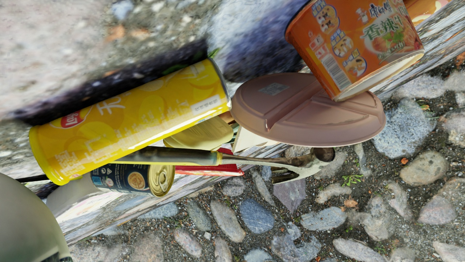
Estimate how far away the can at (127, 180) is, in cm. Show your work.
Opposite edges: (90, 176), (173, 179)
Actual size across the view ≈ 13.2 cm
Size in the image = √((173 - 90)² + (179 - 176)²) = 83 px
Focal length ≈ 330 px
Distance = focal length · actual size / size in the image = 330 · 13.2 / 83 = 52.5 cm
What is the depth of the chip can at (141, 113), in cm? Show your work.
Opposite edges: (35, 159), (226, 84)
Actual size across the view ≈ 23.6 cm
Size in the image = √((226 - 35)² + (159 - 84)²) = 205 px
Distance = focal length · actual size / size in the image = 330 · 23.6 / 205 = 38.0 cm
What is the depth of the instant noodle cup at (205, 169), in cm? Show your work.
Opposite edges: (175, 172), (244, 172)
Actual size across the view ≈ 17.3 cm
Size in the image = 244 - 175 = 69 px
Distance = focal length · actual size / size in the image = 330 · 17.3 / 69 = 82.7 cm
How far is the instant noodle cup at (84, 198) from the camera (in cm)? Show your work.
Opposite edges: (58, 222), (119, 192)
Actual size across the view ≈ 13.8 cm
Size in the image = √((119 - 58)² + (222 - 192)²) = 68 px
Distance = focal length · actual size / size in the image = 330 · 13.8 / 68 = 67.0 cm
